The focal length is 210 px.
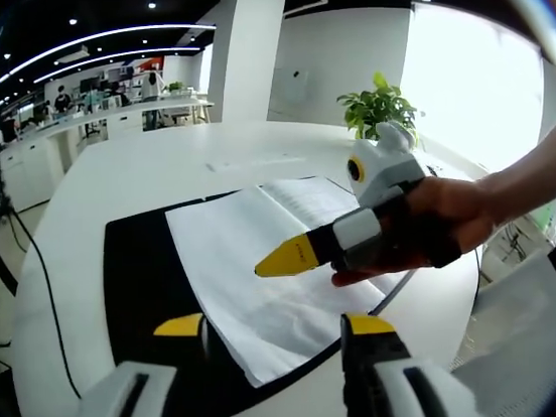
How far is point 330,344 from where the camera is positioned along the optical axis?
0.172 meters

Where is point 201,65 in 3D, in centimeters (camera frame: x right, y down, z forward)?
(-234.9, -453.3, 529.5)

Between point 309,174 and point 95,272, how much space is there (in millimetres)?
492

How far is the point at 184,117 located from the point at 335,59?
9.386 feet

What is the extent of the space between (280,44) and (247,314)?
4184 millimetres

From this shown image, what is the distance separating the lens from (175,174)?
443 mm

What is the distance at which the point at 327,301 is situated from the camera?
0.213m

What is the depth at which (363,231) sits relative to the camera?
138 mm

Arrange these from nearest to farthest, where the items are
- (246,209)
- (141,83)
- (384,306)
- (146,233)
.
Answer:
1. (384,306)
2. (146,233)
3. (246,209)
4. (141,83)

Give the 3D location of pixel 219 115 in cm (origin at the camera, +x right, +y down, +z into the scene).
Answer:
(-79.6, -128.3, 263.9)

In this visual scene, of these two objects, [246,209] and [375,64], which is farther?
[375,64]

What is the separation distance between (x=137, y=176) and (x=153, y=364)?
486 mm

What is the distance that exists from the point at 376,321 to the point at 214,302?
16.6 centimetres

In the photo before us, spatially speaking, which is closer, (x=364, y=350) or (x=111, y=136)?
(x=364, y=350)

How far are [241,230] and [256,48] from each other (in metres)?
2.956

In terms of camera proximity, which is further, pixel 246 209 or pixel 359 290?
pixel 246 209

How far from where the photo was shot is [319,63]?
261.3 cm

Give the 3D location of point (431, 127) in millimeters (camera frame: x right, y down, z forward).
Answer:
(1724, -936, 1805)

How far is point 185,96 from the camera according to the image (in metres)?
3.716

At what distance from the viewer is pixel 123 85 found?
303.4 centimetres

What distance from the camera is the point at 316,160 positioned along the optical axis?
639 millimetres

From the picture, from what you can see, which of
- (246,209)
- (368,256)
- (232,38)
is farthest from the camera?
(232,38)

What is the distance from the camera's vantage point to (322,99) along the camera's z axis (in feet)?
9.133
